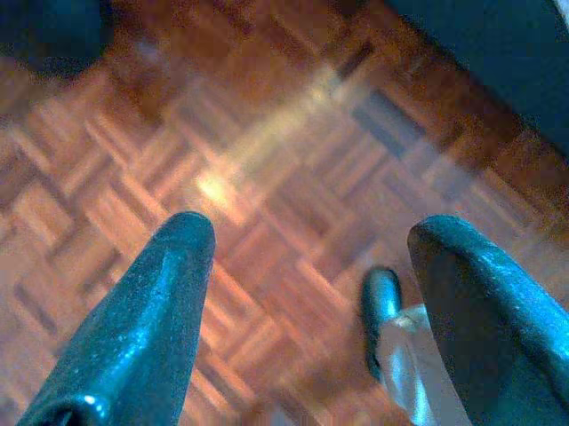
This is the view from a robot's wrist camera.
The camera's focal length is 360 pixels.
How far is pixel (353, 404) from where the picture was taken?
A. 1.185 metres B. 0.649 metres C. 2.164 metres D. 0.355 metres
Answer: B.
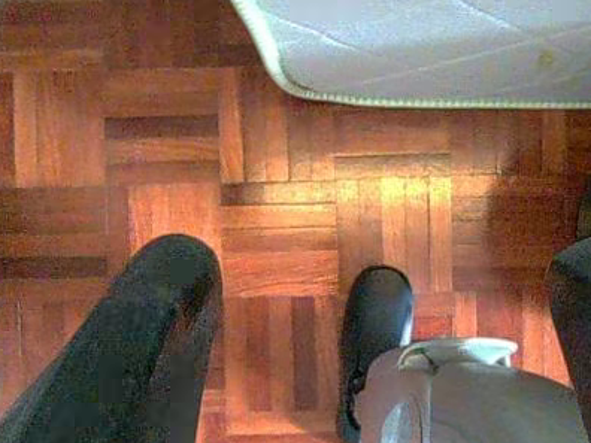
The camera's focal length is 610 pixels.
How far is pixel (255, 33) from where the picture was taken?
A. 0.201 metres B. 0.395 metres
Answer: B.
